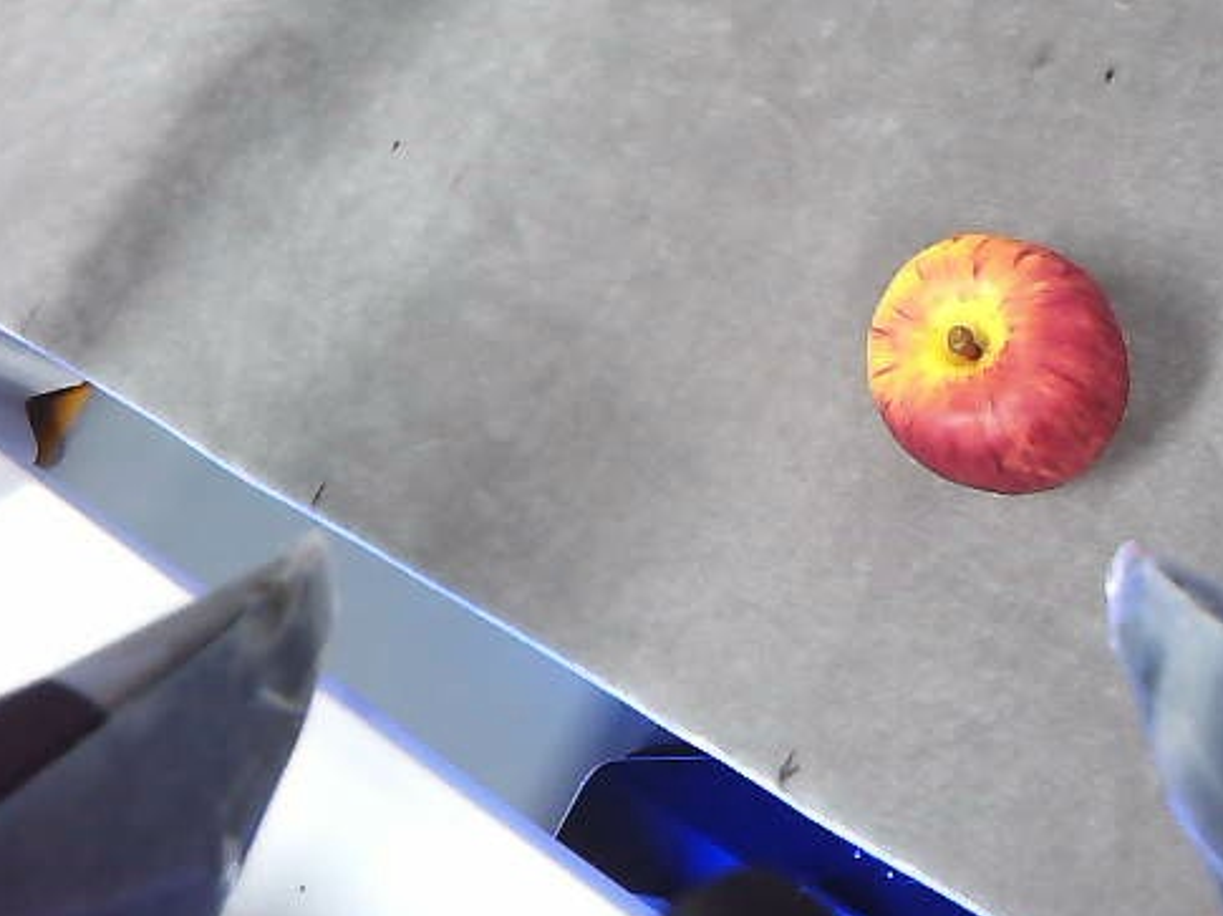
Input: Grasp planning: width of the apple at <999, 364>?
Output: Edge to edge, the apple at <999, 364> spans 6.8 cm.
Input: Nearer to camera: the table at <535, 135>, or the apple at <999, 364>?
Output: Comparing the table at <535, 135> with the apple at <999, 364>, the nearer to the camera is the apple.
